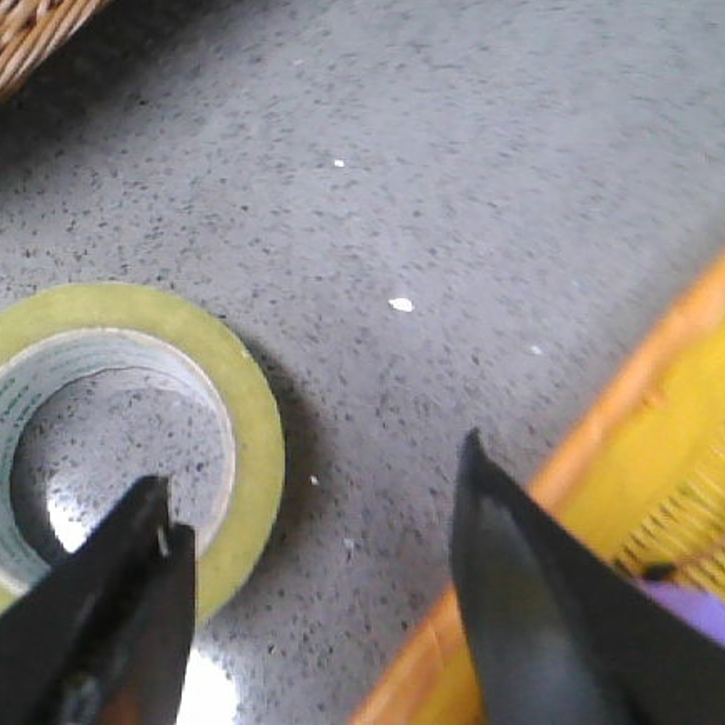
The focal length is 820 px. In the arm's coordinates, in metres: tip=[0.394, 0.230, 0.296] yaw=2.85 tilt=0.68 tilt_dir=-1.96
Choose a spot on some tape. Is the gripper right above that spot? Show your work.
Tape: at (65, 334)
Spot straight below the gripper: (285, 561)
Offset right in the image ≈ -0.068 m
Offset up in the image ≈ 0.066 m
Image right, in the arm's axes = (cos(yaw), sin(yaw)) = (cos(2.85), sin(2.85)) = (-0.958, 0.287)
Image up, in the arm's axes = (-sin(yaw), cos(yaw)) = (-0.287, -0.958)
Move = offset right * image right + offset up * image up = -0.068 * (-0.958, 0.287) + 0.066 * (-0.287, -0.958) = (0.046, -0.083) m
Goal = tip + move = (0.394, 0.230) + (0.046, -0.083) = (0.440, 0.147) m
Length of the move = sqrt(0.046^2 + (-0.083)^2) = 0.095 m
Lined up (within 0.02 m)? 0.095 >= 0.02, so no
